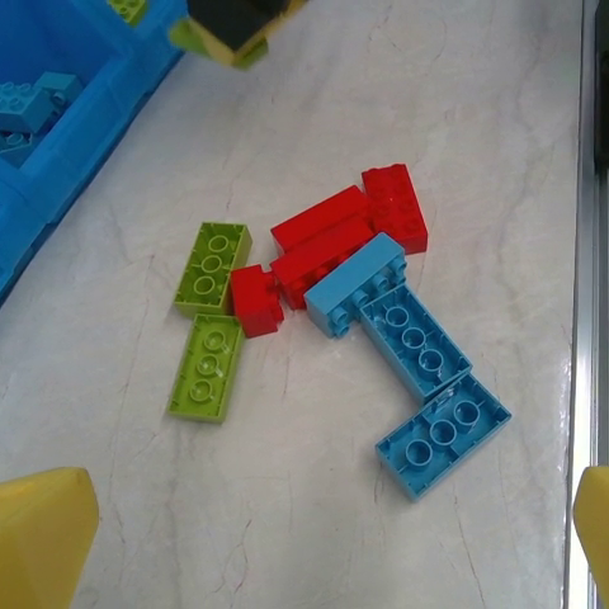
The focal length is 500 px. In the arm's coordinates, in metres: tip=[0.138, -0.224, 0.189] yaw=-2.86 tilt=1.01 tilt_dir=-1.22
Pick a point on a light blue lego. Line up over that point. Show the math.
Light blue lego: at (372, 272)
Where the gripper would land: (374, 566)
Error right in the picture: about 0.008 m
Error up in the picture: about 0.150 m
Picture right, in the arm's axes = (cos(yaw), sin(yaw)) = (cos(-2.86), sin(-2.86)) = (-0.961, -0.278)
Picture up, in the arm's axes = (-sin(yaw), cos(yaw)) = (0.278, -0.961)
Move = error right * picture right + error up * picture up = 0.008 * (-0.961, -0.278) + 0.150 * (0.278, -0.961) = (0.034, -0.146) m
Goal = tip + move = (0.138, -0.224) + (0.034, -0.146) = (0.172, -0.370) m
Length of the move = sqrt(0.034^2 + (-0.146)^2) = 0.150 m
Lined up before moving (within 0.02 m)? 0.150 >= 0.02, so no
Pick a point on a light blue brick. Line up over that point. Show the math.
Light blue brick: at (423, 355)
Where the gripper would land: (374, 566)
Error right in the picture: about 0.032 m
Error up in the picture: about 0.101 m
Picture right, in the arm's axes = (cos(yaw), sin(yaw)) = (cos(-2.86), sin(-2.86)) = (-0.961, -0.278)
Picture up, in the arm's axes = (-sin(yaw), cos(yaw)) = (0.278, -0.961)
Move = error right * picture right + error up * picture up = 0.032 * (-0.961, -0.278) + 0.101 * (0.278, -0.961) = (-0.003, -0.106) m
Goal = tip + move = (0.138, -0.224) + (-0.003, -0.106) = (0.135, -0.330) m
Length of the move = sqrt((-0.003)^2 + (-0.106)^2) = 0.106 m
Lined up before moving (within 0.02 m)? 0.106 >= 0.02, so no
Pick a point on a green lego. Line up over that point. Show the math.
Green lego: at (206, 374)
Where the gripper would land: (374, 566)
Error right in the picture: about -0.092 m
Error up in the picture: about 0.100 m
Picture right, in the arm's axes = (cos(yaw), sin(yaw)) = (cos(-2.86), sin(-2.86)) = (-0.961, -0.278)
Picture up, in the arm's axes = (-sin(yaw), cos(yaw)) = (0.278, -0.961)
Move = error right * picture right + error up * picture up = -0.092 * (-0.961, -0.278) + 0.100 * (0.278, -0.961) = (0.116, -0.071) m
Goal = tip + move = (0.138, -0.224) + (0.116, -0.071) = (0.254, -0.295) m
Length of the move = sqrt(0.116^2 + (-0.071)^2) = 0.136 m
Lined up before moving (within 0.02 m)? 0.136 >= 0.02, so no
